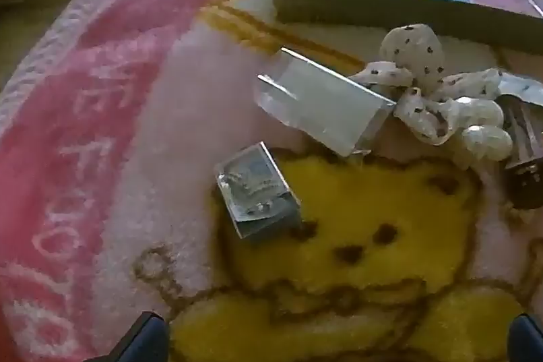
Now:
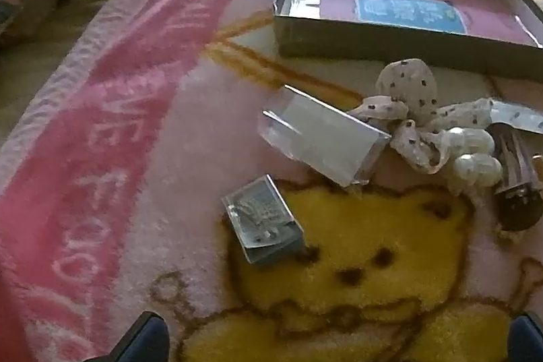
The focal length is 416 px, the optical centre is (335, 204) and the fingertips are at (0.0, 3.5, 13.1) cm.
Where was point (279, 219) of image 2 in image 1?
[274, 190]
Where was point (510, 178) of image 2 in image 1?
[521, 154]
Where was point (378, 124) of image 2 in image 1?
[381, 90]
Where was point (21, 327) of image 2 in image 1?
[0, 307]
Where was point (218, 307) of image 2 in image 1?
[207, 286]
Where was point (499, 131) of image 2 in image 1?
[508, 104]
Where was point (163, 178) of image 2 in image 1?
[151, 146]
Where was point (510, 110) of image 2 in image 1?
[520, 82]
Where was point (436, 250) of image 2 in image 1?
[441, 228]
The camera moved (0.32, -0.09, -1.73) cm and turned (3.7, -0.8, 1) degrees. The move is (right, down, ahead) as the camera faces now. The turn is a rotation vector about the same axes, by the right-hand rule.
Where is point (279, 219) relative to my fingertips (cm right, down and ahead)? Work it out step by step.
Match in image 1: (274, 190)
Lens distortion: small
With the camera's turn undone = (274, 190) rotated by (-3.7, 0.8, -1) degrees = (280, 218)
Shift in x = 280 - 279 = 1 px, too small to triangulate
Estimated depth ≈ 21.4 cm
Right of the camera = (x - centre x) * depth / focal length = (279 - 335) * 21.4 / 416 = -2.9 cm
Down from the camera = (y - centre y) * depth / focal length = (219 - 204) * 21.4 / 416 = 0.8 cm
From the fingertips = (right, down, depth) - fingertips = (-2.9, 0.8, 21.4) - (0.0, 3.5, 13.1) = (-2.9, -2.7, 8.3) cm
Between the fingers? no
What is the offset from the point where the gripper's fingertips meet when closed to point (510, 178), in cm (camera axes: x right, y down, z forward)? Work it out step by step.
Match in image 1: (521, 154)
Lens distortion: too large to triangulate
Estimated depth ≈ 24.9 cm
Right of the camera ≈ 11.2 cm
Down from the camera ≈ -1.7 cm
From the fingertips = (right, down, depth) - fingertips = (11.2, -1.7, 24.9) - (0.0, 3.5, 13.1) = (11.2, -5.2, 11.8) cm
Between the fingers? no
